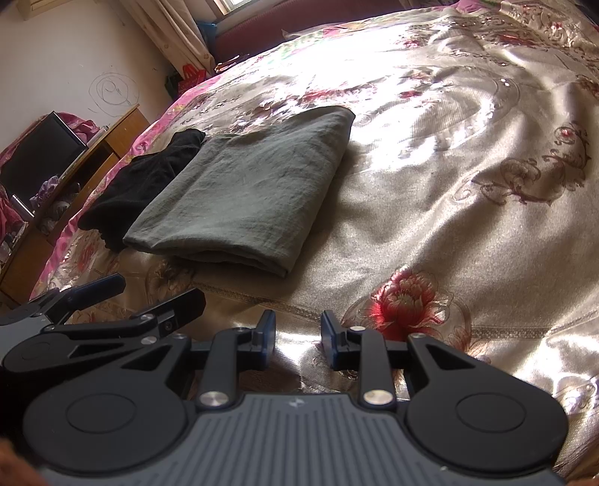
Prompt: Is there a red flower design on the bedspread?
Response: Yes, there is a red flower on the shiny bedspread.

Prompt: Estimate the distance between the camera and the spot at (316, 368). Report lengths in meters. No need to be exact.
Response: Depth: 0.15 metres.

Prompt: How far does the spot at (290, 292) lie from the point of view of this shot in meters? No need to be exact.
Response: Somewhere near 0.19 metres.

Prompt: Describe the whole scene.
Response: A black gripper reaches over a bed covered with a shiny, floral bedspread. A folded grayish-green cloth and a black cloth lie on the bed. Behind it are a wooden piece of furniture with a dark screen, a pale wall, and a curtain by a window.

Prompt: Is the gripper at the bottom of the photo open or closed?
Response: The gripper is open, with a gap between its fingers.

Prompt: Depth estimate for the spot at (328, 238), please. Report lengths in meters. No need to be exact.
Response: Its depth is about 0.22 metres.

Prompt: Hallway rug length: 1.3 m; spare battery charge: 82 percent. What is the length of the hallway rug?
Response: 1.3 m

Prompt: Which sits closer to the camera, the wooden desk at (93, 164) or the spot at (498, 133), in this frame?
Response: The spot at (498, 133), it seems.

